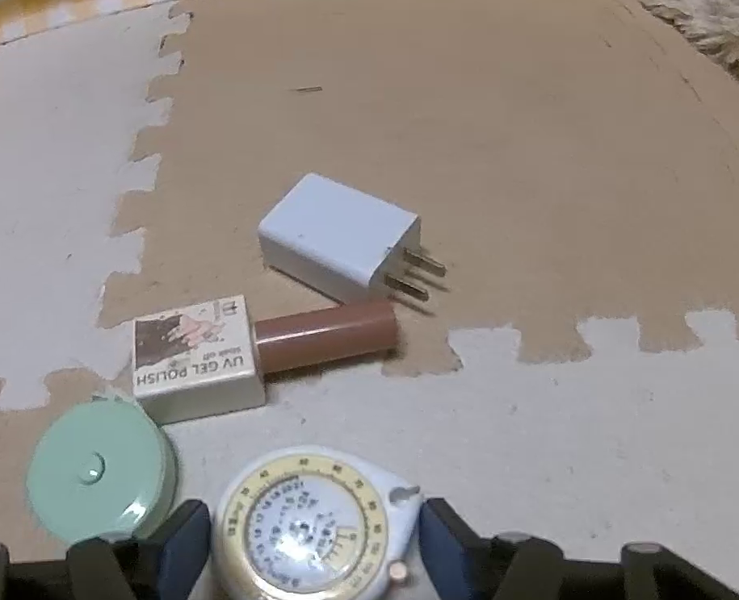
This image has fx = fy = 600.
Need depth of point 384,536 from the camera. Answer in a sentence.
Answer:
Point 384,536 lies at roughly 13.5 centimetres from the camera.
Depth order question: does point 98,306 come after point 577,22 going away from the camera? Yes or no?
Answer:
no
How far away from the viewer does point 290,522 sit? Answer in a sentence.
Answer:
As far as I can tell, point 290,522 is 13.8 centimetres from the camera.
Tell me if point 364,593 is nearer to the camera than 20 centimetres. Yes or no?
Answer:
yes
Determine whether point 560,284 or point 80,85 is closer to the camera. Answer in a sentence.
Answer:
Of point 560,284 and point 80,85, the one in front from the camera's view is point 560,284.
